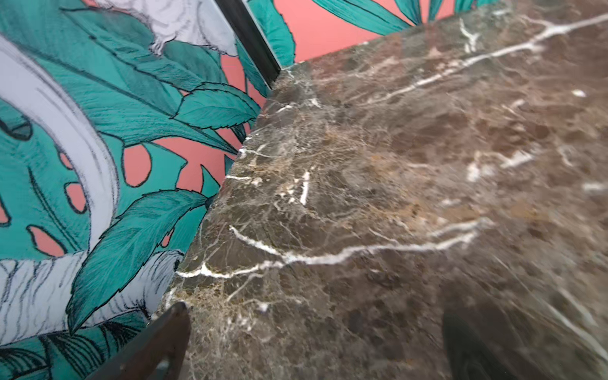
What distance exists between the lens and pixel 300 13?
1.337 feet

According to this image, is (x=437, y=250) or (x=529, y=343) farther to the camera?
(x=437, y=250)

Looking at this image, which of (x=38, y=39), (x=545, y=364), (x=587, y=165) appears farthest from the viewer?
(x=38, y=39)

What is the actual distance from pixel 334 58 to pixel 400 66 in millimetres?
124

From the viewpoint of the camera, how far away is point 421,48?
0.299m

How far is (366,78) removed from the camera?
1.050ft

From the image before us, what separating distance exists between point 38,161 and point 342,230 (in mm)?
282

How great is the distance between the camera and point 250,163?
1.117ft

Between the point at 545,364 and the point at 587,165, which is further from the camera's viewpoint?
the point at 587,165

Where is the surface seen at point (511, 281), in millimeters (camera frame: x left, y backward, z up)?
(-120, -148, -49)

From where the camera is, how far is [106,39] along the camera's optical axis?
0.932 ft

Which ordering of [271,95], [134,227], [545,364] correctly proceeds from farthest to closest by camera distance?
[271,95]
[134,227]
[545,364]

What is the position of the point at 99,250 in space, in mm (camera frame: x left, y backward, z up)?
(215, -286, -59)

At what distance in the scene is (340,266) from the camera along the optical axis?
20.5 cm

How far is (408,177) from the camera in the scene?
0.216 metres

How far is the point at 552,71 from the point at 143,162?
1.394ft

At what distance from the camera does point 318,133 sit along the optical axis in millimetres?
305

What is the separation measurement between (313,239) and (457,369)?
0.148m

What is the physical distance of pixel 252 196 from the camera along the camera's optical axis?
0.987 feet

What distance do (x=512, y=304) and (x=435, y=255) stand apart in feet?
0.147

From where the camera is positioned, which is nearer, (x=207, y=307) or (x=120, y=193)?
(x=207, y=307)

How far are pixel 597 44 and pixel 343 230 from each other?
25.5 centimetres

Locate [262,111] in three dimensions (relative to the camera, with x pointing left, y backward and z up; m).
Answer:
(0.065, -0.402, 0.118)
